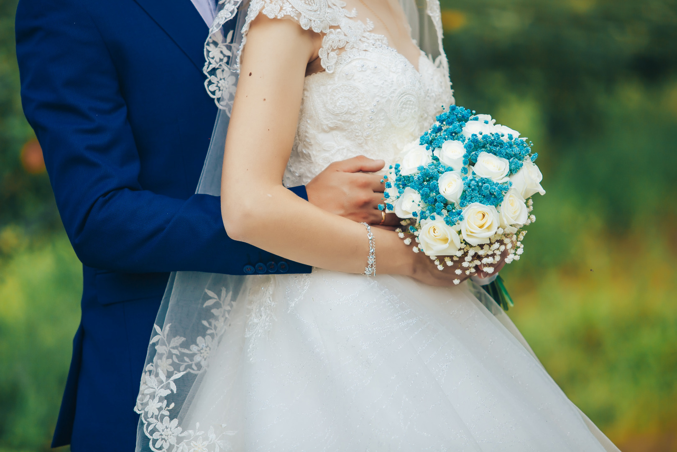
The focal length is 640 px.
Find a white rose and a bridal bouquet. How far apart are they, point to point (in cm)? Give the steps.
White rose: pixel (438, 238), depth ≈ 75.2 cm
Bridal bouquet: pixel (464, 190), depth ≈ 75.0 cm
Offset across the image ≈ 6.3 cm
Depth offset = 75.2 - 75.0 = 0.2 cm
Straight-line distance = √(offset across the image² + depth offset²) = √(6.3² + 0.2²) = 6.3 cm
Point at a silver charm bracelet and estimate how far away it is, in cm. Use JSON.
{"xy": [371, 253], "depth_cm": 78.4}
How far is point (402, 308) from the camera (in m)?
0.79
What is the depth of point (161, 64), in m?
0.81
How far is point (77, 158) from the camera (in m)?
0.76
